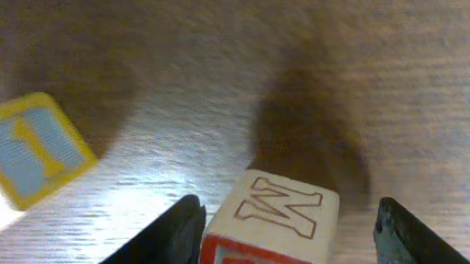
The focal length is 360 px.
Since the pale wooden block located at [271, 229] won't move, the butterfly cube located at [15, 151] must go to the right in the image to meet it.
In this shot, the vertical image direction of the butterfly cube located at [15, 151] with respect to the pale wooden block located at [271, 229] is up.
